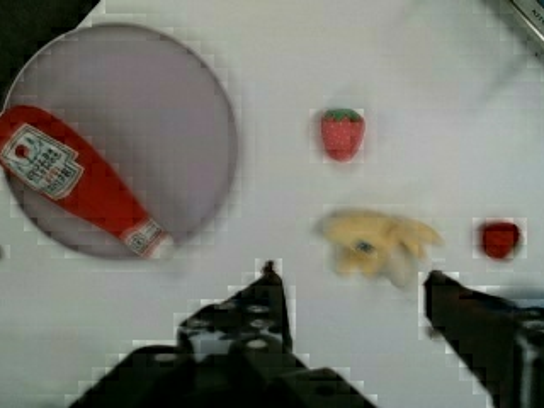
Looking at this photo, what's the depth of the spot at pixel [177, 283]? No need to be exact. Answer in a sentence.
The spot at pixel [177, 283] sits about 57 centimeters away.
How far is the banana @ [376, 243] from me, looking through this camera? No need to be exact. Answer in a sentence.
It's about 58 centimeters away.
Going by depth from the camera, is the spot at pixel [337, 33] the nearer one relative to the spot at pixel [515, 327]? Return a boolean.
False
Give me the depth of the spot at pixel [504, 22]. No need to be exact. Tell me briefly.
Depth: 59 centimeters.
Kindly provide the distance between the banana @ [376, 243] and the spot at pixel [337, 33]. No need to be exact. Tell me briefly.
Roughly 24 centimeters in a straight line.
